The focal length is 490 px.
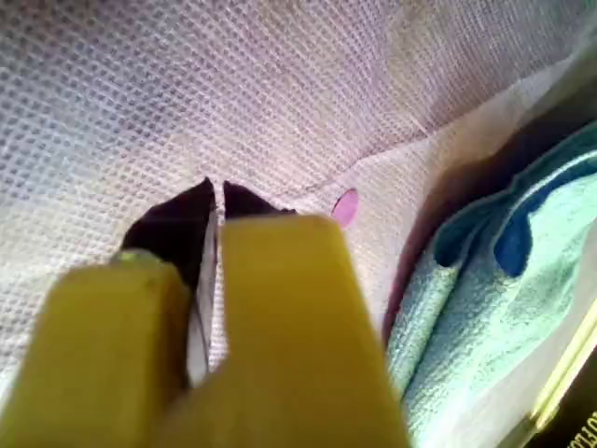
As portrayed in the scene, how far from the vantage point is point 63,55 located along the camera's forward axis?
0.072m

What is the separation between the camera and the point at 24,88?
72 millimetres

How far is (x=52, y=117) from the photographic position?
0.076 metres

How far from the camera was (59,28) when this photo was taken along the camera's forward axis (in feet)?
0.229

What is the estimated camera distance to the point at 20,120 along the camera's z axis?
7.4cm

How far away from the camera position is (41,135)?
0.252 ft
